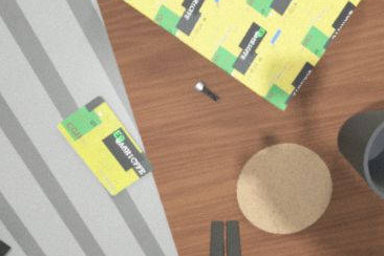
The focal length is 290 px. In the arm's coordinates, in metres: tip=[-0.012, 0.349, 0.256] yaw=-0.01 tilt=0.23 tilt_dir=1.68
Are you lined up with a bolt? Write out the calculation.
Bolt: pixel (205, 92)
Spot straight below the gripper: (228, 134)
Error right in the image ≈ -0.020 m
Error up in the image ≈ 0.041 m
Image right, in the arm's axes = (cos(yaw), sin(yaw)) = (cos(-0.01), sin(-0.01)) = (1.000, -0.010)
Image up, in the arm's axes = (-sin(yaw), cos(yaw)) = (0.010, 1.000)
Move = error right · image right + error up · image up = -0.020 · (1.000, -0.010) + 0.041 · (0.010, 1.000) = (-0.020, 0.041) m
Goal = tip + move = (-0.012, 0.349) + (-0.020, 0.041) = (-0.032, 0.390) m
Length of the move = √((-0.020)² + 0.041²) = 0.046 m
Lined up (within 0.02 m)? 0.046 ≥ 0.02, so no
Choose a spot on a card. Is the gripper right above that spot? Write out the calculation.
Card: pixel (105, 146)
Spot straight below the gripper: (228, 134)
Error right in the image ≈ -0.122 m
Error up in the image ≈ -0.010 m
Image right, in the arm's axes = (cos(yaw), sin(yaw)) = (cos(-0.01), sin(-0.01)) = (1.000, -0.010)
Image up, in the arm's axes = (-sin(yaw), cos(yaw)) = (0.010, 1.000)
Move = error right · image right + error up · image up = -0.122 · (1.000, -0.010) + (-0.010) · (0.010, 1.000) = (-0.122, -0.009) m
Goal = tip + move = (-0.012, 0.349) + (-0.122, -0.009) = (-0.134, 0.340) m
Length of the move = √((-0.122)² + (-0.009)²) = 0.122 m
Lined up (within 0.02 m)? 0.122 ≥ 0.02, so no
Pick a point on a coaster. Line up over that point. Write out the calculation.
Coaster: pixel (283, 188)
Spot straight below the gripper: (228, 134)
Error right in the image ≈ 0.055 m
Error up in the image ≈ -0.054 m
Image right, in the arm's axes = (cos(yaw), sin(yaw)) = (cos(-0.01), sin(-0.01)) = (1.000, -0.010)
Image up, in the arm's axes = (-sin(yaw), cos(yaw)) = (0.010, 1.000)
Move = error right · image right + error up · image up = 0.055 · (1.000, -0.010) + (-0.054) · (0.010, 1.000) = (0.054, -0.055) m
Goal = tip + move = (-0.012, 0.349) + (0.054, -0.055) = (0.042, 0.294) m
Length of the move = √(0.054² + (-0.055)²) = 0.077 m
Lined up already (within 0.02 m)? 0.077 ≥ 0.02, so no
